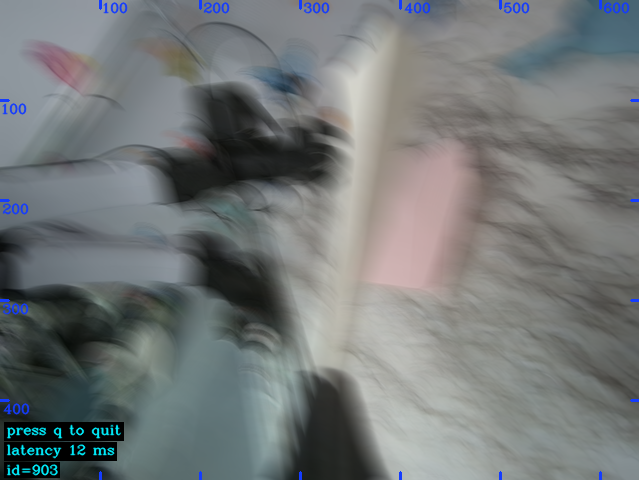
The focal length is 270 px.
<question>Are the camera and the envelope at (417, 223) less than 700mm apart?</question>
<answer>yes</answer>
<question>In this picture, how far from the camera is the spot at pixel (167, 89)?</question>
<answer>The picture puts the spot at pixel (167, 89) at a depth of 558mm.</answer>
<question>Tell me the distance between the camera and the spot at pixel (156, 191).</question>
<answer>The distance from the camera to the spot at pixel (156, 191) is 313mm.</answer>
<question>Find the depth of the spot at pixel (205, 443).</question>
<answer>The distance from the camera to the spot at pixel (205, 443) is 424mm.</answer>
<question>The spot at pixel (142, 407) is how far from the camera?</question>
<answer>The estimated depth of the spot at pixel (142, 407) from the camera is 592mm.</answer>
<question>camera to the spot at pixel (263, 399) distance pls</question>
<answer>The distance between the lens and the spot at pixel (263, 399) is 394mm.</answer>
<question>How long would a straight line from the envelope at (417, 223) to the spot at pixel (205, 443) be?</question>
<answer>Between the envelope at (417, 223) and the spot at pixel (205, 443), the distance is 452mm.</answer>
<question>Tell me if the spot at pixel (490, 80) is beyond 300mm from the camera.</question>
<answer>yes</answer>
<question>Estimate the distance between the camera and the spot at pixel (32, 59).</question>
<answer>The camera depth at the spot at pixel (32, 59) is 464mm.</answer>
